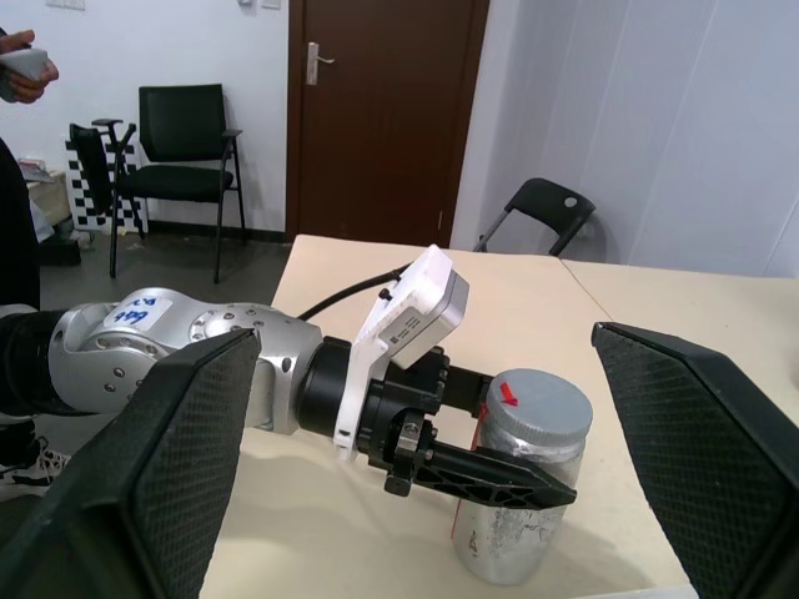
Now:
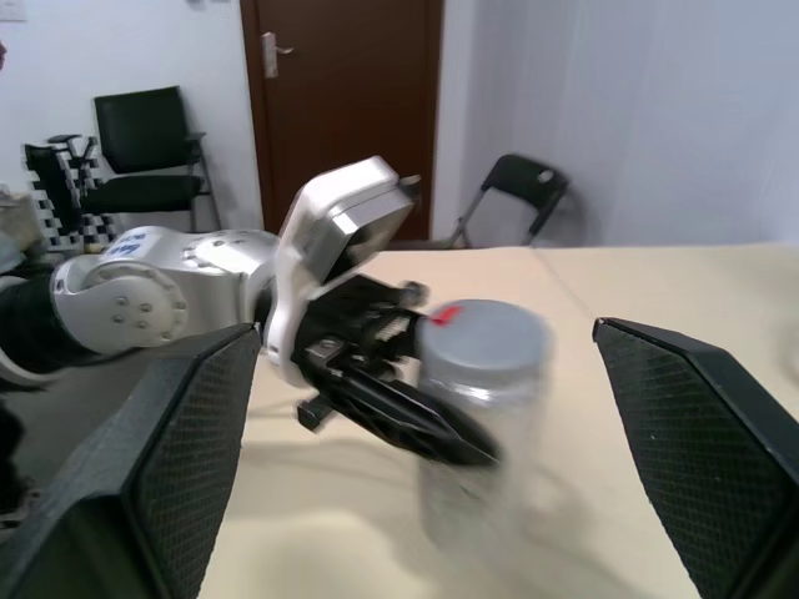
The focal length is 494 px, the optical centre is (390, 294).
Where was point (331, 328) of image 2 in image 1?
moved
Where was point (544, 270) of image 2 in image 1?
[577, 276]
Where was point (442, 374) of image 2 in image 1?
moved
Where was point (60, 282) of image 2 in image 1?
moved
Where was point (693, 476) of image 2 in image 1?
on the gripper
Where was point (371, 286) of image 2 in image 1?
moved
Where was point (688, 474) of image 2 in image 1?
on the gripper
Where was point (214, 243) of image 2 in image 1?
moved
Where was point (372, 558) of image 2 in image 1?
hidden
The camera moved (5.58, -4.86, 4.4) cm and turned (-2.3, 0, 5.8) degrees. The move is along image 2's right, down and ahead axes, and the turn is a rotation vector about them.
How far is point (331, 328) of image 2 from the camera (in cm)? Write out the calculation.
In image 1: it moved, so can't triangulate
Depth by eye ≈ 23.2 cm
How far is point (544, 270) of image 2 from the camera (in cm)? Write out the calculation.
In image 1: (577, 276)
Lens distortion: small
With the camera's turn undone = (577, 276) rotated by (2.3, 0, -5.8) degrees = (574, 237)
Disparity in y = 237 - 270 = -33 px
Pixels from centre = 237 - 294 = -57 px
Depth = (focal length · move down - pixels from centre · move ahead) / disparity = (494 · (-4.86) - (-57) · 4.4) / (-33) = (-2400.84 - (-250.8)) / (-33) = -2150.04 / (-33) = 65.2 cm
